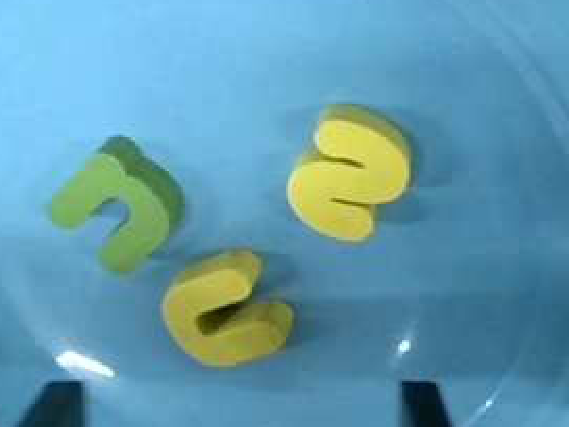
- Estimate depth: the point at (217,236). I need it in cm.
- about 16.8 centimetres
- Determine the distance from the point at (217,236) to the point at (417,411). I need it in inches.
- about 2.1 inches
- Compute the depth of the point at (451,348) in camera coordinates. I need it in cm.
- about 17.1 centimetres
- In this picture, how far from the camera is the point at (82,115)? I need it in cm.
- about 16.0 centimetres
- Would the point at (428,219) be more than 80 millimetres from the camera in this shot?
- yes
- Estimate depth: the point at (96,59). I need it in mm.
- about 153 millimetres
